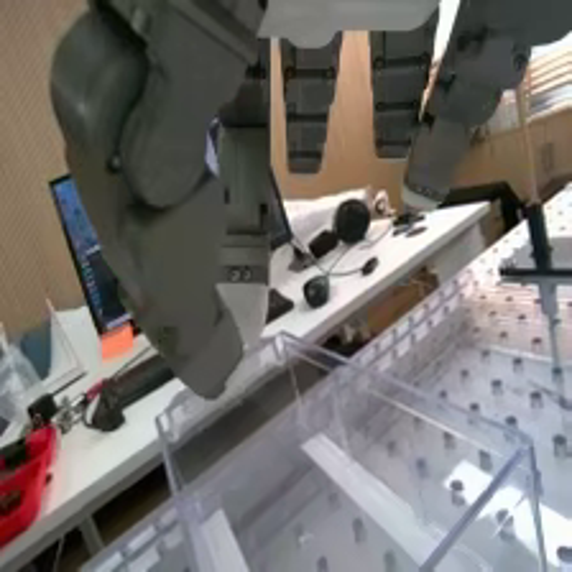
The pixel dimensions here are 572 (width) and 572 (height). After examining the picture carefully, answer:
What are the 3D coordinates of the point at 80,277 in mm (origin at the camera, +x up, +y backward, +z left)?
(15, -849, 511)

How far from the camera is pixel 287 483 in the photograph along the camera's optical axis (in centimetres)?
24.2

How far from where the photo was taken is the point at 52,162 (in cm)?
213.5

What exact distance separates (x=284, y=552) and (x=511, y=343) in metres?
0.209

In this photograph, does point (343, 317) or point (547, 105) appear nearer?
point (343, 317)

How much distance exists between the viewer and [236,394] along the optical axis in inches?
10.72

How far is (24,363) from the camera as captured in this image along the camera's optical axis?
0.856 metres

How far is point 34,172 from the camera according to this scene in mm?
2089

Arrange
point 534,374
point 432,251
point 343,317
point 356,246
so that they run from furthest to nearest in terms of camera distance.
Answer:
1. point 356,246
2. point 432,251
3. point 343,317
4. point 534,374

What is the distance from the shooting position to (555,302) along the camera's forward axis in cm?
29.2

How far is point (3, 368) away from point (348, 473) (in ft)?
2.951

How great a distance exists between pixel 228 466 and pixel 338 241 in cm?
89.0

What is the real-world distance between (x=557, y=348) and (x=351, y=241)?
2.793ft

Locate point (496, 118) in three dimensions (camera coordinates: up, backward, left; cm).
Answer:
(101.5, -280.8, -167.5)

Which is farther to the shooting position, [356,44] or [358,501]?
[356,44]

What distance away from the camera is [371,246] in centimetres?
98.2

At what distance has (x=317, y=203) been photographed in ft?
3.778

